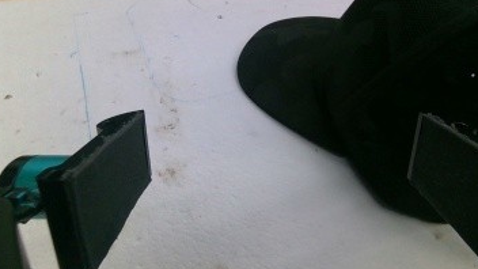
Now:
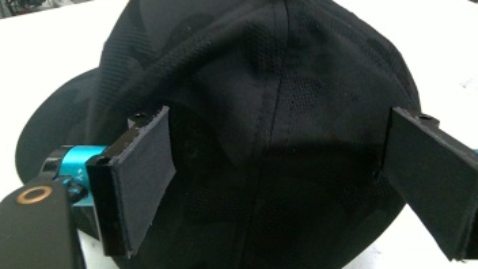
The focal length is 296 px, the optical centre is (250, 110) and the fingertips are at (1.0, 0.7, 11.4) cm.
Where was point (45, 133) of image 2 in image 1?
[260, 63]
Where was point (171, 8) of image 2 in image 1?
out of view
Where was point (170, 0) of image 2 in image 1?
out of view
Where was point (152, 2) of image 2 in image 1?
out of view
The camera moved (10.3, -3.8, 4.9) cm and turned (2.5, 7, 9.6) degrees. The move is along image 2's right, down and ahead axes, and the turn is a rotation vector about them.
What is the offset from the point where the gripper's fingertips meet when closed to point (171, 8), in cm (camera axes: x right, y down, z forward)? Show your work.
Same point in image 1: out of view, so can't triangulate
Estimated depth ≈ 11.3 cm
Right of the camera = (x − centre x) × depth ÷ focal length = (171 − 250) × 11.3 ÷ 296 = -3.0 cm
Down from the camera = (y − centre y) × depth ÷ focal length = (8 − 110) × 11.3 ÷ 296 = -3.9 cm
Offset = (right, down, depth) − fingertips = (-3.0, -3.9, 11.3) − (1.0, 0.7, 11.4) = (-4.0, -4.6, -0.1) cm
Between the fingers? no
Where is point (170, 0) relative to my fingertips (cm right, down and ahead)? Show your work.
Same point in image 1: out of view, so can't triangulate
Estimated depth ≈ 10.5 cm
Right of the camera = (x − centre x) × depth ÷ focal length = (170 − 250) × 10.5 ÷ 296 = -2.8 cm
Down from the camera = (y − centre y) × depth ÷ focal length = (0 − 110) × 10.5 ÷ 296 = -3.9 cm
Offset = (right, down, depth) − fingertips = (-2.8, -3.9, 10.5) − (1.0, 0.7, 11.4) = (-3.8, -4.6, -0.9) cm
Between the fingers? no
